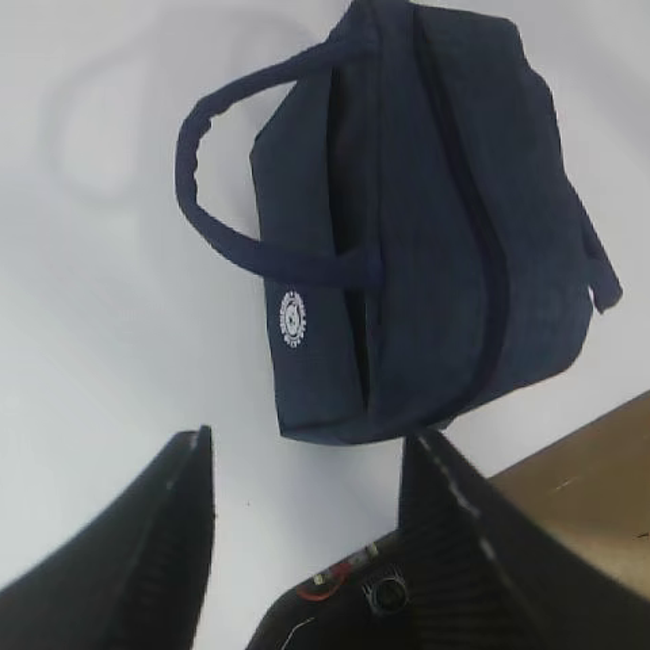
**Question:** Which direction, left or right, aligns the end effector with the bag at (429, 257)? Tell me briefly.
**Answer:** Right for the bag.

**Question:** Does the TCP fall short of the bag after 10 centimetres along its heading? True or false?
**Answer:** true

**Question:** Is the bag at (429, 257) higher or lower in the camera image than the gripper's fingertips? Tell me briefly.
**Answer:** In the camera image, the bag at (429, 257) appears higher than the gripper's fingertips.

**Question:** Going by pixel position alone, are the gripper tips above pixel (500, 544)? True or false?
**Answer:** True.

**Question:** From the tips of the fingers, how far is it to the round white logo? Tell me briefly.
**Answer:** I'd put it at 27.4 centimetres.

